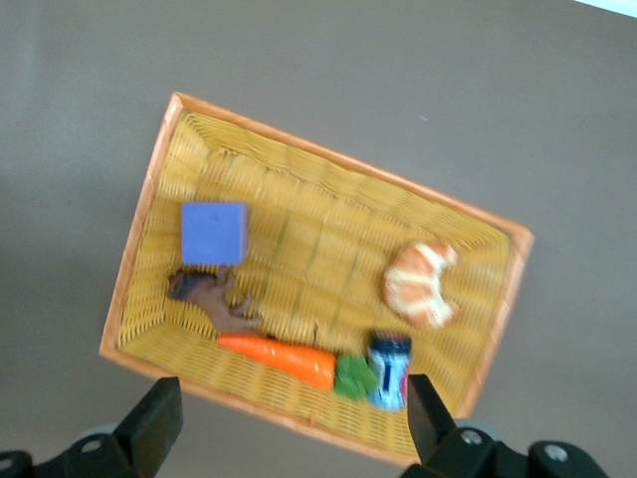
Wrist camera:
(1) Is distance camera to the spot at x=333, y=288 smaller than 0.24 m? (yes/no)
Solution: No
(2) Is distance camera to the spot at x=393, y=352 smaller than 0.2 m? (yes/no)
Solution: No
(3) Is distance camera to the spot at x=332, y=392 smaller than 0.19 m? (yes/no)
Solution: No
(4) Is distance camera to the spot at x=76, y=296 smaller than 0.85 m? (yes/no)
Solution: Yes
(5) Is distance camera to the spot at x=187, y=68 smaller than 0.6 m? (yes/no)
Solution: Yes
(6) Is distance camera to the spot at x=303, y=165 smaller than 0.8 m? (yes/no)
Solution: Yes
